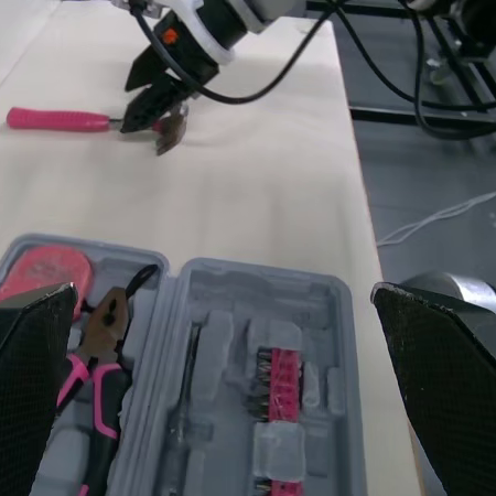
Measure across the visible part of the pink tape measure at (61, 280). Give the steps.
True size ~ 5.8 cm
Edges: (10, 269), (90, 287)
Size in pixels = sqrt((90 - 10)**2 + (287 - 269)**2) = 82 px
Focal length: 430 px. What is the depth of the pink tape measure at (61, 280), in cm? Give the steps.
Depth = focal length * true size / size in pixels = 430 * 5.8 / 82 = 30.4 cm
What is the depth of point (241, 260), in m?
0.333
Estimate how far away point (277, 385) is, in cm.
26.0
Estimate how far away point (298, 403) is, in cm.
25.4
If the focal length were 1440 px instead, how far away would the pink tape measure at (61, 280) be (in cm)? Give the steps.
Depth = focal length * true size / size in pixels = 1440 * 5.8 / 82 = 101.9 cm
